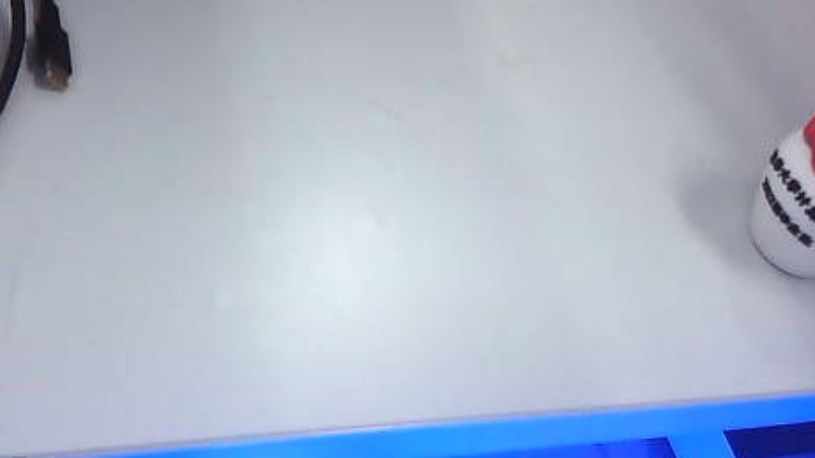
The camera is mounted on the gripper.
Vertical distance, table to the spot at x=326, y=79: 0.0 cm.
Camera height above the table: 19.1 cm.
